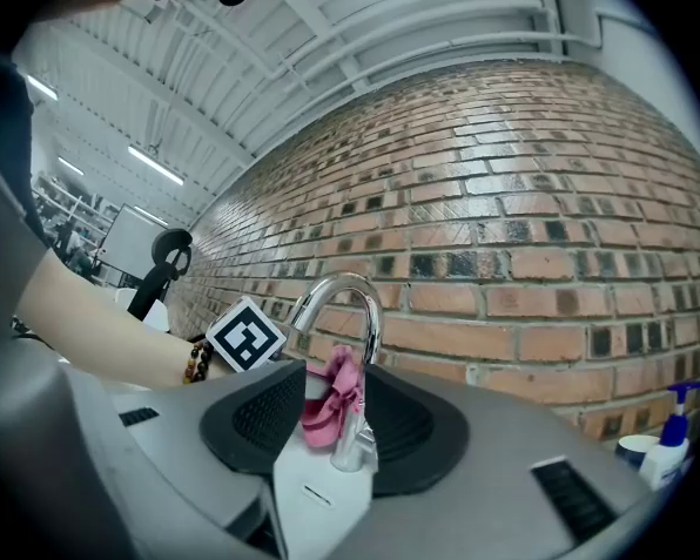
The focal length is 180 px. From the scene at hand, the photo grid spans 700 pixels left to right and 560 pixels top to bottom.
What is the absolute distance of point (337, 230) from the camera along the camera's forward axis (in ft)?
1.517

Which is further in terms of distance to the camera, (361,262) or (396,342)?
(361,262)

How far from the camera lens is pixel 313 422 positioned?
0.205 meters

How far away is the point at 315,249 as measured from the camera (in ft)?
1.578

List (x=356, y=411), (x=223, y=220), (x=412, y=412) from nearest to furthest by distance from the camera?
(x=412, y=412) → (x=356, y=411) → (x=223, y=220)

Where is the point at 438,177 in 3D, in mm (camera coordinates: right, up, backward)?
(213, 241, -365)

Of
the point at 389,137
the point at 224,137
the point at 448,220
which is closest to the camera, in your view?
the point at 448,220

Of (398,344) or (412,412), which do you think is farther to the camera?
(398,344)

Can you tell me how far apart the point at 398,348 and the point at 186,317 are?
4.641ft

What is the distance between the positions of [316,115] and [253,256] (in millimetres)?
1378

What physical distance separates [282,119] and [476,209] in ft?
7.222

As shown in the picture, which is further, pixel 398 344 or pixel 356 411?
pixel 398 344

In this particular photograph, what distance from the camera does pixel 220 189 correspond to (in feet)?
8.151

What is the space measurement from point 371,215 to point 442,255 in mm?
201

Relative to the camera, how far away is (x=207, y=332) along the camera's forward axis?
5.89 inches

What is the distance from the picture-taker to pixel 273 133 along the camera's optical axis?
5.253 ft

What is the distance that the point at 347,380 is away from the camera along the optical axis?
0.215m

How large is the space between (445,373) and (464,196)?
1.111 feet

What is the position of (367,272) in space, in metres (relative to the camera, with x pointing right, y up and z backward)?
(0.036, 0.015, -0.371)

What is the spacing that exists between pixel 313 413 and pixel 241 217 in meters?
1.143

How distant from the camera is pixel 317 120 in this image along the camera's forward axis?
1.075 meters

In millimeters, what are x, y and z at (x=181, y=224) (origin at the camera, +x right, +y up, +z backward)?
(-4433, 1466, -3416)

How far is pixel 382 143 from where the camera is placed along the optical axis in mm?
526
